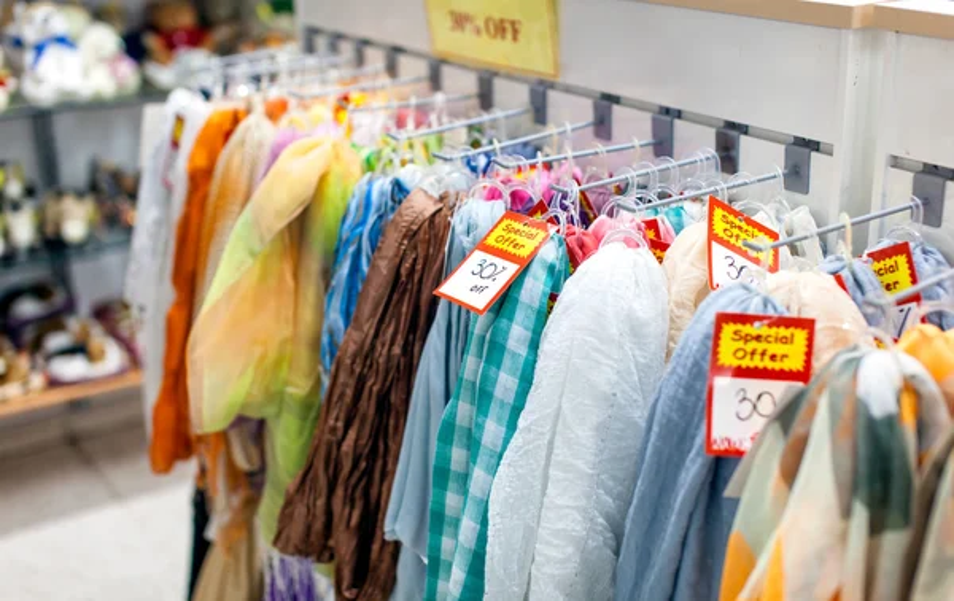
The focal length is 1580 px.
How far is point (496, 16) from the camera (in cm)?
219.5
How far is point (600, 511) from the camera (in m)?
1.620
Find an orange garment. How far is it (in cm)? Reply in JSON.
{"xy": [185, 290], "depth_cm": 234.0}
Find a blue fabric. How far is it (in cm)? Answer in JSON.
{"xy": [355, 256], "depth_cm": 201.2}
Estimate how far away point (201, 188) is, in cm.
229.2
